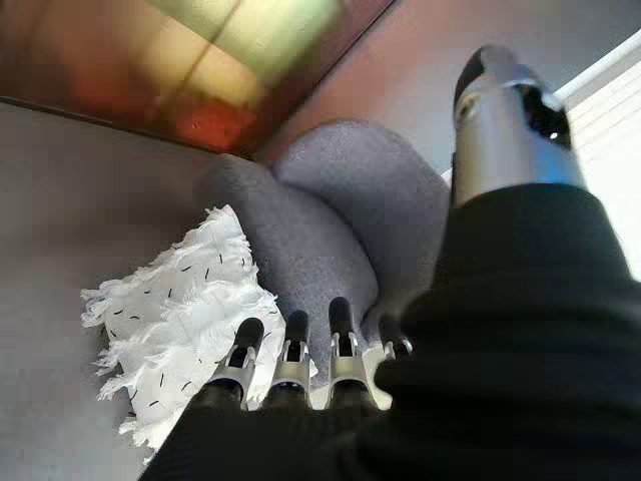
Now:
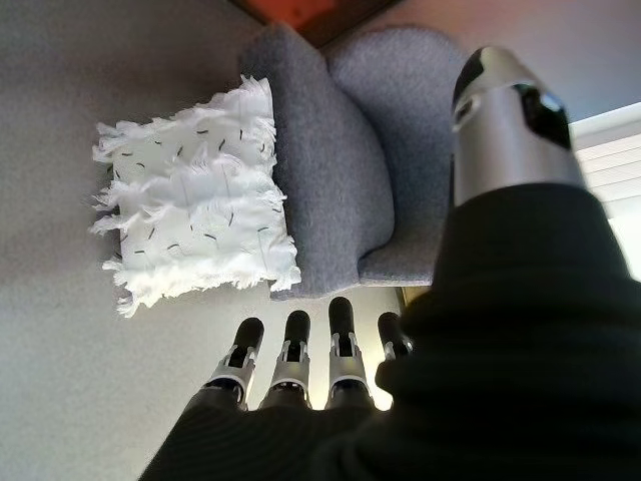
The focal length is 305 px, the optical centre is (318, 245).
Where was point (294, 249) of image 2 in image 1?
hidden
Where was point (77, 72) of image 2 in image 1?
[51, 252]
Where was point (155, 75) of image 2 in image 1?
[122, 227]
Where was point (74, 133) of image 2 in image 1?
[61, 309]
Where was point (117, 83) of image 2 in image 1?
[90, 248]
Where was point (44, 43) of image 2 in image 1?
[15, 238]
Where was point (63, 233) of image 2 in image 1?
[73, 412]
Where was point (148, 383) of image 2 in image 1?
out of view
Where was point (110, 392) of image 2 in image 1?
out of view
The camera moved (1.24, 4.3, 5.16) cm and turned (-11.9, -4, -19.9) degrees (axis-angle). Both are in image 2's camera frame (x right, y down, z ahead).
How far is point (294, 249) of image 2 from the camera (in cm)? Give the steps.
Same point in image 1: hidden, so can't triangulate
Estimated depth: about 59.8 cm
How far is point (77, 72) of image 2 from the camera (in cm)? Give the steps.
Same point in image 1: (51, 252)
Lens distortion: small
Corrected for the turn = (51, 252) rotated by (11.9, 4, 19.9) degrees = (99, 103)
Parallax in y = 103 - 72 = 31 px
Pixels from centre = 103 - 245 = -142 px
Depth = (focal length * move down - pixels from centre * move ahead) / parallax = (305 * 4.3 - (-142) * 5.16) / 31 = (1311.5 - (-732.72)) / 31 = 2044.22 / 31 = 65.9 cm
